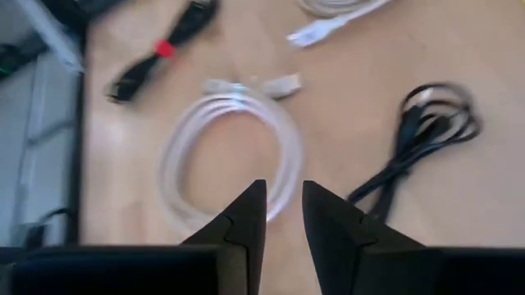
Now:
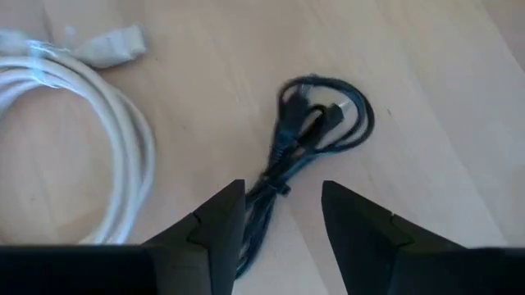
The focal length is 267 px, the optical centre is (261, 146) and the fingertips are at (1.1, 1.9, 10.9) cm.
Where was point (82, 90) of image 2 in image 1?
[261, 112]
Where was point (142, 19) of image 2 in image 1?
[299, 69]
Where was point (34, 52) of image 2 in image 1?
[236, 89]
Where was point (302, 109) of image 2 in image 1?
[419, 115]
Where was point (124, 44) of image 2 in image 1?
[287, 84]
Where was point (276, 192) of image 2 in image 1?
[399, 174]
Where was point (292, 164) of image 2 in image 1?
[412, 155]
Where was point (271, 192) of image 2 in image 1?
[395, 175]
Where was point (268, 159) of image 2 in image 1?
[391, 152]
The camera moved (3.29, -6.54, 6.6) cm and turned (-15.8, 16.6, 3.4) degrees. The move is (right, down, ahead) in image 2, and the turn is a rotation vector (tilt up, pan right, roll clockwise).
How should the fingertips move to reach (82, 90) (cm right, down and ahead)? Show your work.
Same point in image 1: (261, 112)
Lens distortion: small
Corrected for the turn = (261, 112) rotated by (15.8, -16.6, -3.4) degrees = (173, 31)
Disparity in x = 173 − 82 = 91 px
Pixels from centre = 173 − 261 = -88 px
Depth = (focal length × move right − pixels from centre × move ahead) / disparity = (267 × 3.29 − (-88) × 6.6) / 91 = (878.43 − (-580.8)) / 91 = 1459.23 / 91 = 16.0 cm
Right of the camera = (x − centre x) × depth / focal length = (82 − 261) × 16.0 / 267 = -10.7 cm
Down from the camera = (y − centre y) × depth / focal length = (90 − 146) × 16.0 / 267 = -3.4 cm
From the fingertips = (right, down, depth) − fingertips = (-10.7, -3.4, 16.0) − (1.1, 1.9, 10.9) = (-11.8, -5.3, 5.1) cm
Between the fingers? no
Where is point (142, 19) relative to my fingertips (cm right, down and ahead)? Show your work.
Same point in image 1: (299, 69)
Lens distortion: small
Corrected for the turn = (299, 69) rotated by (15.8, -16.6, -3.4) degrees = (213, -21)
Disparity in x = 213 − 142 = 71 px
Pixels from centre = 213 − 261 = -48 px
Depth = (focal length × move right − pixels from centre × move ahead) / disparity = (267 × 3.29 − (-48) × 6.6) / 71 = (878.43 − (-316.8)) / 71 = 1195.23 / 71 = 16.8 cm
Right of the camera = (x − centre x) × depth / focal length = (142 − 261) × 16.8 / 267 = -7.5 cm
Down from the camera = (y − centre y) × depth / focal length = (19 − 146) × 16.8 / 267 = -8.0 cm
From the fingertips = (right, down, depth) − fingertips = (-7.5, -8.0, 16.8) − (1.1, 1.9, 10.9) = (-8.6, -9.9, 5.9) cm
Between the fingers? no
